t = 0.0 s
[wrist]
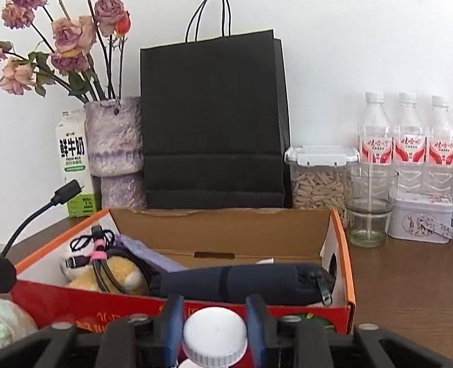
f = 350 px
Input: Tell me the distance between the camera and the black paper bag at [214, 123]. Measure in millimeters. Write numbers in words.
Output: Five hundred ninety-two millimetres
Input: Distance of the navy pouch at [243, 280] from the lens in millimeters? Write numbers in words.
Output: Two hundred forty-three millimetres
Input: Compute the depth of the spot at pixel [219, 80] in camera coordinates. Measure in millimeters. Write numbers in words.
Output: Five hundred seventy-four millimetres
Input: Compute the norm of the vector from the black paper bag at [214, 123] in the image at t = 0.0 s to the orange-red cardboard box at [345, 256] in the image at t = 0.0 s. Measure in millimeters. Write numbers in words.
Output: Three hundred fifty-five millimetres
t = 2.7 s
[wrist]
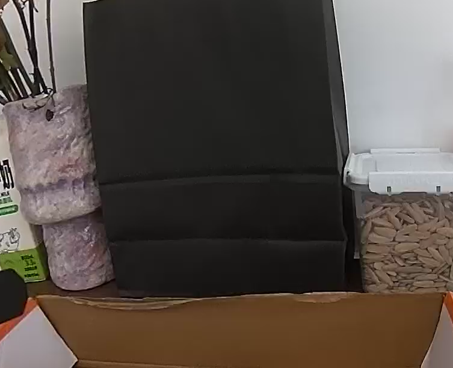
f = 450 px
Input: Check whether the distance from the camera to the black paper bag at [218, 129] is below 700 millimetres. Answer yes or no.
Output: Yes
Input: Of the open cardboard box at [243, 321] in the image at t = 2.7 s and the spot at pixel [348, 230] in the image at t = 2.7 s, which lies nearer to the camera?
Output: The open cardboard box at [243, 321] in the image at t = 2.7 s
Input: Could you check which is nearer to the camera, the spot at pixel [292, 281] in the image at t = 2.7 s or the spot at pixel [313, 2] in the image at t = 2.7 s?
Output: The spot at pixel [313, 2] in the image at t = 2.7 s
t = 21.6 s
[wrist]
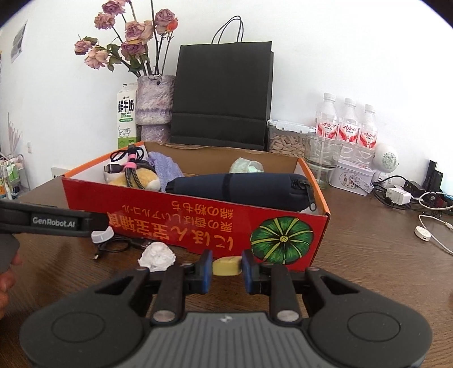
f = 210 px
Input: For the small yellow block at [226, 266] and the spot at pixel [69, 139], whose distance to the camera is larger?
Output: The spot at pixel [69, 139]
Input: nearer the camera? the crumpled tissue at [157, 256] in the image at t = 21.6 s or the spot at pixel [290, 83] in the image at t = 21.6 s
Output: The crumpled tissue at [157, 256] in the image at t = 21.6 s
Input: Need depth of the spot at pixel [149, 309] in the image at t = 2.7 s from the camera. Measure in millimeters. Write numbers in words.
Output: Three hundred twenty-two millimetres
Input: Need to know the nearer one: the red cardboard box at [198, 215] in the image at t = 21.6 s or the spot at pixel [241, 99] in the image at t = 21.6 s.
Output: The red cardboard box at [198, 215] in the image at t = 21.6 s
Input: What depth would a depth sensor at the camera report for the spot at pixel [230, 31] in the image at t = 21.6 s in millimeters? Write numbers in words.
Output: Four hundred sixty-six millimetres
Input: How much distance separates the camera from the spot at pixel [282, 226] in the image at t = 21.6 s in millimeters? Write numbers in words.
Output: One hundred eighty-five millimetres
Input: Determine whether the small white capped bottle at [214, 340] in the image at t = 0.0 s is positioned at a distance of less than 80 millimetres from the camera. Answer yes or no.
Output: No
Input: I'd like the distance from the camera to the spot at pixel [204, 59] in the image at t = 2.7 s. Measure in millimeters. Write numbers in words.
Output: Four hundred seven millimetres
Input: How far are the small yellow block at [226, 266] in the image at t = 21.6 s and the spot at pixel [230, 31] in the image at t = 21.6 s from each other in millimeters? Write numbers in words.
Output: Six hundred forty-six millimetres
